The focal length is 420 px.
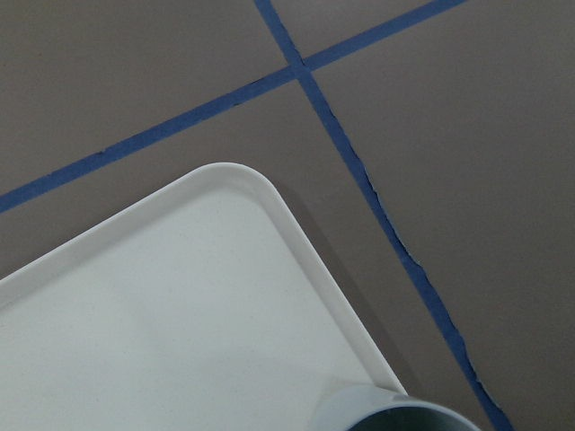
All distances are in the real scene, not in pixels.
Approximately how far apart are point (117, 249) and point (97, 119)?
81mm

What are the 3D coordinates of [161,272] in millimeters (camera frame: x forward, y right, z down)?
(237, -72, 31)

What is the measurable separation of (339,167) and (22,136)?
7.52 inches

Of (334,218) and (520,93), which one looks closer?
(334,218)

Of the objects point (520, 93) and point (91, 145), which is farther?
point (520, 93)

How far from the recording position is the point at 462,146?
26.2 cm

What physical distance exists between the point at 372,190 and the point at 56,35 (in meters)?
0.221

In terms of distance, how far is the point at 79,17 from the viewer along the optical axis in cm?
26.5

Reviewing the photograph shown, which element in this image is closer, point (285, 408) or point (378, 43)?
point (285, 408)

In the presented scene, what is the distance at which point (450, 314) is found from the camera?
0.243 metres

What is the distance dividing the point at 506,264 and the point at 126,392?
0.229 metres

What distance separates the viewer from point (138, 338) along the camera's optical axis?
0.231 metres

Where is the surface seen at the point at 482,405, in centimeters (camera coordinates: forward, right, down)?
(23.5, 10.9, 10.6)

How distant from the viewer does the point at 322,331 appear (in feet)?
0.774

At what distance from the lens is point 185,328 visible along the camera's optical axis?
0.233 m

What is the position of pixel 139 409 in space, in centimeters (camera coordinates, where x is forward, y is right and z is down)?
(22.4, -8.0, 10.3)

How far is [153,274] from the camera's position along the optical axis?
237mm

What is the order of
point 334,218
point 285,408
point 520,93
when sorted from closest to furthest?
point 285,408 → point 334,218 → point 520,93

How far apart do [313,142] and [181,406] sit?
0.169 meters

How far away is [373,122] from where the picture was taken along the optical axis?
0.262m

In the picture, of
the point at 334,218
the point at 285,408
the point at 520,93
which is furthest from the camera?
the point at 520,93

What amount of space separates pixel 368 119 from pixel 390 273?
3.79 inches

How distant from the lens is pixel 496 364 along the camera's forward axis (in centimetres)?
23.9
